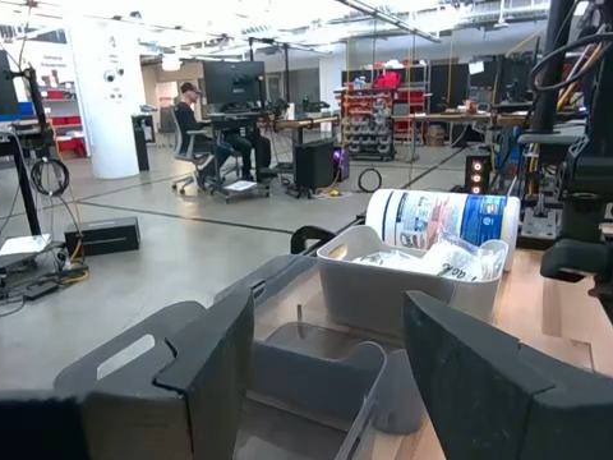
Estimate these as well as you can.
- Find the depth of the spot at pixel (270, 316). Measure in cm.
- I'd say 39.6cm.
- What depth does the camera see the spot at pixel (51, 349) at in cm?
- About 166.0cm.
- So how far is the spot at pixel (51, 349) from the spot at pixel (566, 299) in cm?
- 186.9cm
